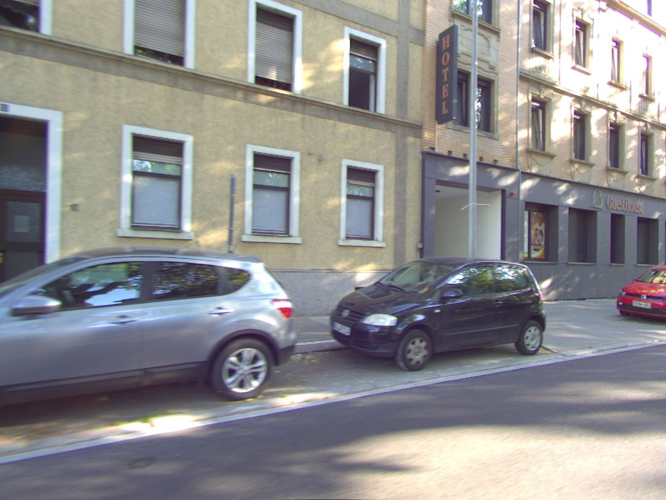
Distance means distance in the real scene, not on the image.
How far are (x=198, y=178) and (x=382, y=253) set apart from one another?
5.08 metres

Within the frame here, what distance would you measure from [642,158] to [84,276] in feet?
73.6

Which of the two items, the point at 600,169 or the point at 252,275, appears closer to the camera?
the point at 252,275

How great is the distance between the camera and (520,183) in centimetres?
1397

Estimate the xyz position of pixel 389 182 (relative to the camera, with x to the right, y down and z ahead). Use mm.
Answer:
(1540, -1764, 11208)

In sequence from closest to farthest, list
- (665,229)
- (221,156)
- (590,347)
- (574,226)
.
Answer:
(590,347) → (221,156) → (574,226) → (665,229)

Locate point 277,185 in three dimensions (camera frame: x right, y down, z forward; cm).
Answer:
(-132, -148, 980)

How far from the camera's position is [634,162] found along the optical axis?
707 inches

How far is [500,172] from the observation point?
13.3m

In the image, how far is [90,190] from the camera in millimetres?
7722

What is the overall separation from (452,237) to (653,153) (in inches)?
457

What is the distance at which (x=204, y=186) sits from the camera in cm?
874

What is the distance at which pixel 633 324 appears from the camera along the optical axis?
32.5 feet

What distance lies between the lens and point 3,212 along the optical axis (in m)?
7.83

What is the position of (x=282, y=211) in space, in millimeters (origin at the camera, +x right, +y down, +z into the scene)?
(-1236, -901, 9976)

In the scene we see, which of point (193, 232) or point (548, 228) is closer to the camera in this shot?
point (193, 232)

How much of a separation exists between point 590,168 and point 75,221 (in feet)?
57.3

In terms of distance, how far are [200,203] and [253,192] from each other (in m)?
1.35

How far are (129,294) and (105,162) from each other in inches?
185

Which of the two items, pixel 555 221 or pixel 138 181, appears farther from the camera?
pixel 555 221

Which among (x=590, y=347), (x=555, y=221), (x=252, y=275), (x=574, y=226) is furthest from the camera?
(x=574, y=226)

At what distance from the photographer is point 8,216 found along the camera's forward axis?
7883 mm

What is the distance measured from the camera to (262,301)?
4629mm
